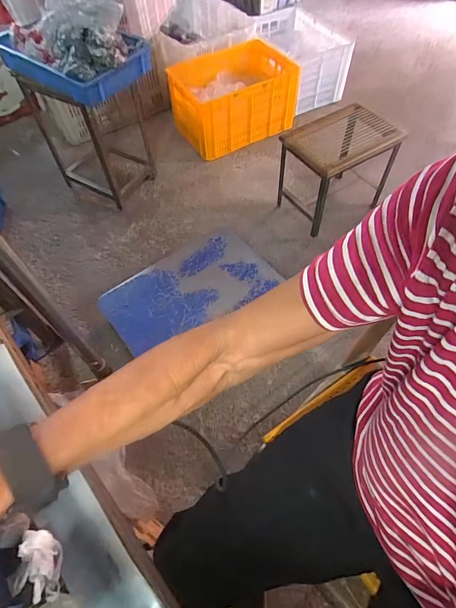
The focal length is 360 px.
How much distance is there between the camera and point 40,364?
1091mm

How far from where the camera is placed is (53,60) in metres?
1.048

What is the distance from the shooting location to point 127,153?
1.552 meters

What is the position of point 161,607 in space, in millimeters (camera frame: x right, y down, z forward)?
(-55, 251, 295)

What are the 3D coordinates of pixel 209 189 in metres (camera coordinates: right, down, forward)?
(-0.076, -0.473, 1.481)

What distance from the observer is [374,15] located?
210.1cm

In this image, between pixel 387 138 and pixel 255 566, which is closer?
pixel 255 566

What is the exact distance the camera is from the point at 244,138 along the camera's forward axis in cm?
160.7

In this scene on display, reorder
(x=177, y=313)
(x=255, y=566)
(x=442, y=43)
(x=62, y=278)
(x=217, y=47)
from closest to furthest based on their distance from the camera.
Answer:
1. (x=255, y=566)
2. (x=177, y=313)
3. (x=62, y=278)
4. (x=217, y=47)
5. (x=442, y=43)

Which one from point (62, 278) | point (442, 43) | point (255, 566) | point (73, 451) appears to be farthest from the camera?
point (442, 43)

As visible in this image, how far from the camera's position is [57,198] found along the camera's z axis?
1.520 meters

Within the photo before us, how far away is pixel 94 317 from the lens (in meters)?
1.187

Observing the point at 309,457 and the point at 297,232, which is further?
the point at 297,232

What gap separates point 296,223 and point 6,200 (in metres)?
1.170

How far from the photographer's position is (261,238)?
1.294 metres

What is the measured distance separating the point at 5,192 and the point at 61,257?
0.416 m

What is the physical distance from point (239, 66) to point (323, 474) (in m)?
1.786

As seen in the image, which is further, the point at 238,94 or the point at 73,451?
the point at 238,94

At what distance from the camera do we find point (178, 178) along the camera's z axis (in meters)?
1.538

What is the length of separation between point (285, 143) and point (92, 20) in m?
0.622

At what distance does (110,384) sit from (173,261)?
3.109ft

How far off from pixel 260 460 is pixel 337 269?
33.2 centimetres

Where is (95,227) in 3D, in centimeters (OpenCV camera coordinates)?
(-51.1, -29.7, 138.3)
